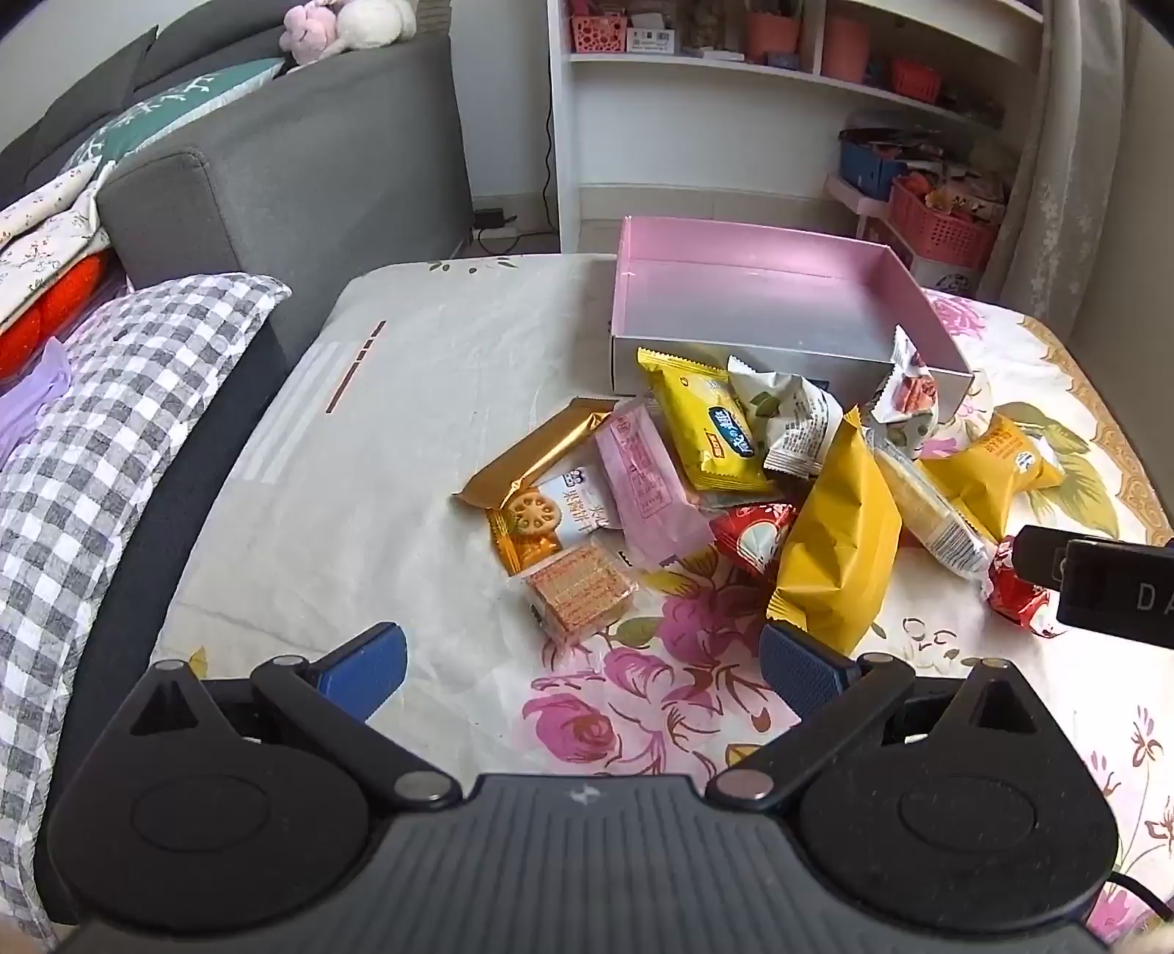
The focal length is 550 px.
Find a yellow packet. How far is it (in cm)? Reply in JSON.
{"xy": [719, 455], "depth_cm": 26.6}
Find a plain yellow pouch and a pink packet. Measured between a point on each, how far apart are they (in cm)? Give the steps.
Plain yellow pouch: at (1000, 465), depth: about 25.2 cm
Pink packet: at (666, 528), depth: about 26.0 cm
Offset in the image plane: about 20.8 cm
Depth offset = 26.0 - 25.2 = 0.8 cm
Total distance = sqrt(offset in the image plane^2 + depth offset^2) = sqrt(20.8^2 + 0.8^2) = 20.8 cm
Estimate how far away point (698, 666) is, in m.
0.242
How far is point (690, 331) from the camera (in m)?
0.396
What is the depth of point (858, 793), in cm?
5.3
